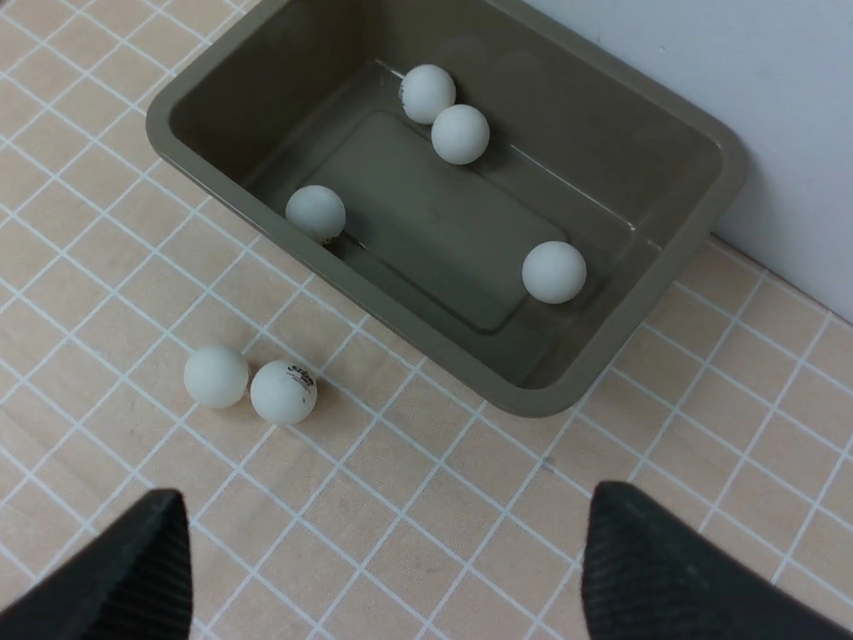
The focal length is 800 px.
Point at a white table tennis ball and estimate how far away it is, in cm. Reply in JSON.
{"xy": [555, 263], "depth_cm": 51.3}
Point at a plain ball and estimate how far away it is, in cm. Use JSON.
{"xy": [461, 130], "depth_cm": 54.9}
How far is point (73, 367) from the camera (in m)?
0.52
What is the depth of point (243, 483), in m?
0.49
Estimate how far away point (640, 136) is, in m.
0.52
